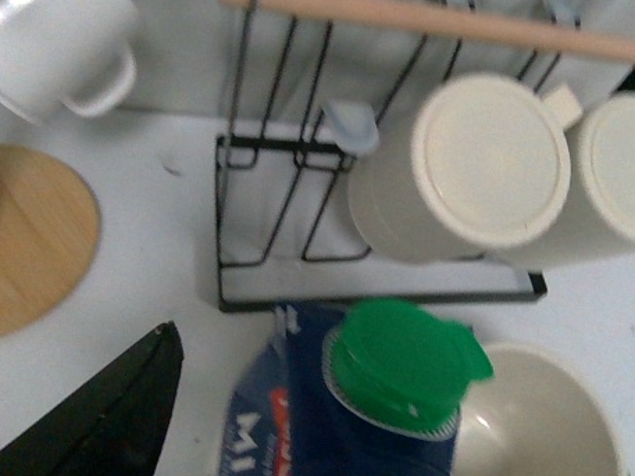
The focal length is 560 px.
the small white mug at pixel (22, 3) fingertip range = 19.8 cm
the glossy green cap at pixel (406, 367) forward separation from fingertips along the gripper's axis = 0.6 cm
